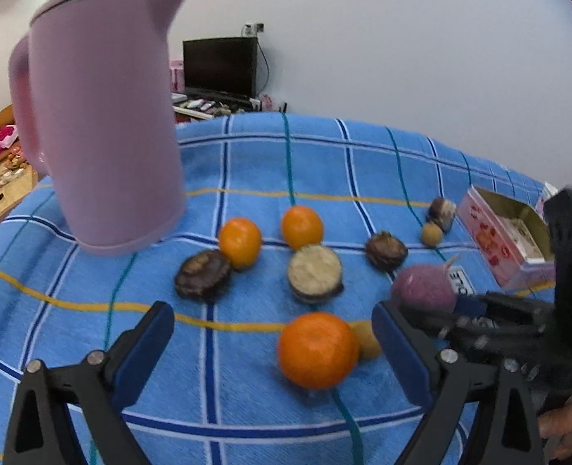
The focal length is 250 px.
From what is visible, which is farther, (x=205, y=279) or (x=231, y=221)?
(x=231, y=221)

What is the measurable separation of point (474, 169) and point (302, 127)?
1.026 feet

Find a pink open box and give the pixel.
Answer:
(502, 236)

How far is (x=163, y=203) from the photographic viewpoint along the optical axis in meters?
0.21

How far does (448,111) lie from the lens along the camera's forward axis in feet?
3.26

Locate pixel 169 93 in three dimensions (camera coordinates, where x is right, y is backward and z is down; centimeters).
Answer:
(-9.9, -17.7, -12.0)

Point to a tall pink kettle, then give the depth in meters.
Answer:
(102, 117), 0.125 meters

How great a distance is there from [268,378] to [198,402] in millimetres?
45

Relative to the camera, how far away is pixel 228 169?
0.962 feet

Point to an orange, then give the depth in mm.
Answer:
(316, 350), 124 mm

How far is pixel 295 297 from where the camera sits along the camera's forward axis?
0.608 ft

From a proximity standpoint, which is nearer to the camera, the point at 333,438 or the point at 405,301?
the point at 333,438

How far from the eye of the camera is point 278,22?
3.974 ft

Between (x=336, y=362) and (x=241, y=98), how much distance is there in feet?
5.72

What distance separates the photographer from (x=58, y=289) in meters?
0.15

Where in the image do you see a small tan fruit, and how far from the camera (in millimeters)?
[368, 344], 142 millimeters

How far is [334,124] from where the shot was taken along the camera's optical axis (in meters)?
0.32

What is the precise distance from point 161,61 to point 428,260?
0.995 ft

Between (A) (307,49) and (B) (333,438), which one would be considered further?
(A) (307,49)

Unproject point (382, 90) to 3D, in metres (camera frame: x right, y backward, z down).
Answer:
(0.536, -1.153, -0.775)

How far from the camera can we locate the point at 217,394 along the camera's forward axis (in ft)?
0.40
